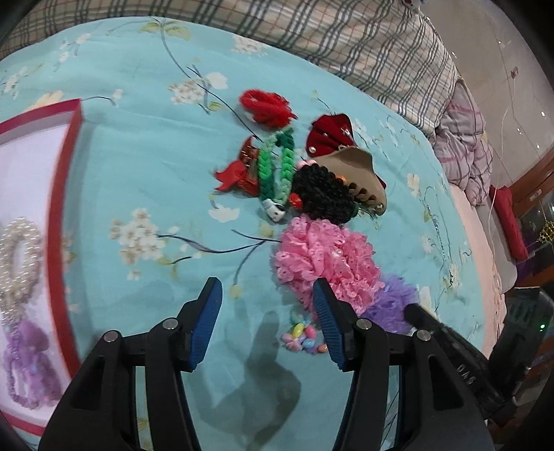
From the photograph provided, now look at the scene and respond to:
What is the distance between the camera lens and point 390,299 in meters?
0.161

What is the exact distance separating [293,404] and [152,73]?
1.192ft

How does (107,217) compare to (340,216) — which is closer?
(107,217)

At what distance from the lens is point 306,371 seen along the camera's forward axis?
141mm

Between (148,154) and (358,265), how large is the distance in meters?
0.207

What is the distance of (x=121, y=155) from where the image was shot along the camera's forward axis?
15.4cm

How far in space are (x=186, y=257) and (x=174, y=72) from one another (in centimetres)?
22.1

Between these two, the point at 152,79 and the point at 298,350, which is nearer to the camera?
the point at 298,350

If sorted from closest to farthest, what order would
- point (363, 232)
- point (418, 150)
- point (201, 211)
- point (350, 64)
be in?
point (201, 211)
point (363, 232)
point (350, 64)
point (418, 150)

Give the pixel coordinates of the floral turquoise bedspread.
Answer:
(145, 167)

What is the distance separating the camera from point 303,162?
191 millimetres

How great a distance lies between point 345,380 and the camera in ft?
0.458

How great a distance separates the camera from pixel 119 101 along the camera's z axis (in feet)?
0.529

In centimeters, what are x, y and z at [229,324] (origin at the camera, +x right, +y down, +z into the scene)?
(-2.8, 7.3, 14.8)

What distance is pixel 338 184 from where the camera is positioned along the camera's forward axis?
0.616ft

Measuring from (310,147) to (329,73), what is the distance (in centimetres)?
23.9

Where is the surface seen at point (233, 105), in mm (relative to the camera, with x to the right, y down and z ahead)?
(-41, -147, 227)

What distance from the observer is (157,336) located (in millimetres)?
66
